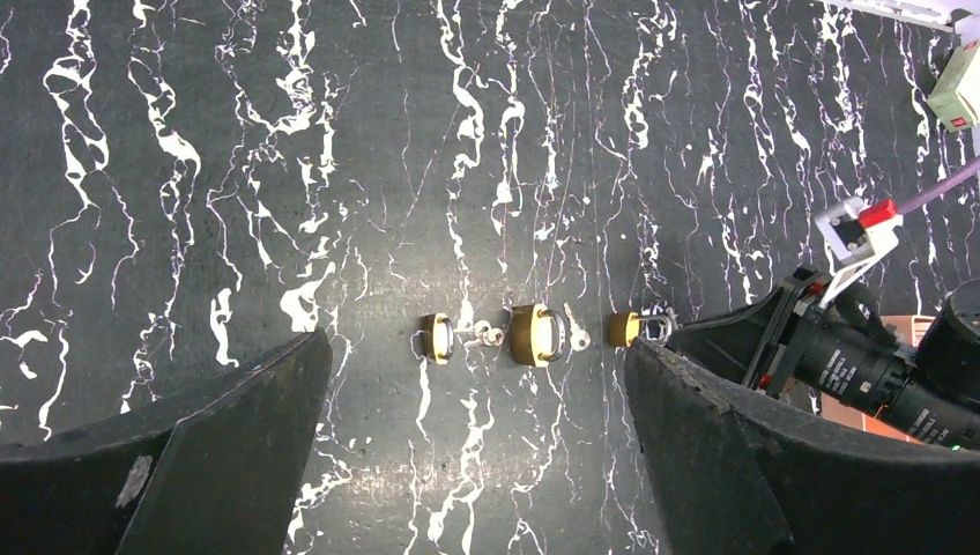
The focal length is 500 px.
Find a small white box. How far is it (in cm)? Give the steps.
Pixel: (953, 98)
Endpoints: (953, 54), (953, 131)
Apparent size = 131 − 54 = 77 px
True size ≈ 10.2 cm
Distance from the camera = focal length × true size ÷ apparent size = 500 × 10.2 ÷ 77 = 66.2 cm
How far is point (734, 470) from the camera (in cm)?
8.4
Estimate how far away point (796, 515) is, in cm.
6.7
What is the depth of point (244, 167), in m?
0.359
